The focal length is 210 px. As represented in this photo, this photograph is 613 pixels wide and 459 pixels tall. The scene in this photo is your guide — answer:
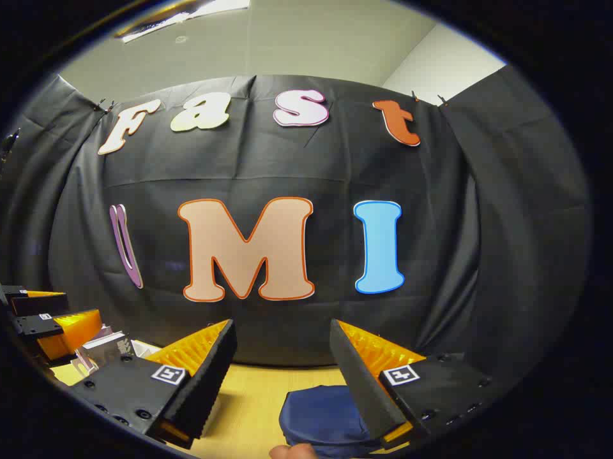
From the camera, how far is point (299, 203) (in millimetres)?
525

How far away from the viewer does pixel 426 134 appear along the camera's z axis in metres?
0.634

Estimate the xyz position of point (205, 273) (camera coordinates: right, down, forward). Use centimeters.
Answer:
(-25.6, 12.9, 46.6)

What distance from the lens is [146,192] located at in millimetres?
470

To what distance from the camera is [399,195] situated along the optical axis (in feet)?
1.911

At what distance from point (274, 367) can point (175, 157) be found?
840 mm

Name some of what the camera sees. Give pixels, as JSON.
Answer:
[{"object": "schoolbag", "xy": [323, 417]}]

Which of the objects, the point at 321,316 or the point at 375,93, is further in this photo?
the point at 375,93

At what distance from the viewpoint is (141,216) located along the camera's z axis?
467mm

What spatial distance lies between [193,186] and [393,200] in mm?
581

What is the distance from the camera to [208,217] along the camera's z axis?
471 millimetres

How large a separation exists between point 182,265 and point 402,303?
0.643 m

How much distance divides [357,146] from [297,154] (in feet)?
0.637

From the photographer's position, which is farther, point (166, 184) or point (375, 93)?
point (375, 93)

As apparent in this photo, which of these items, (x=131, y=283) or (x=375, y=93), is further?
(x=375, y=93)

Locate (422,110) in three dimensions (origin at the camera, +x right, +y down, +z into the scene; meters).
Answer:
(0.526, -0.593, 0.645)

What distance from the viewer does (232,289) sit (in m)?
0.478

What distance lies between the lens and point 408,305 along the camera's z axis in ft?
1.726
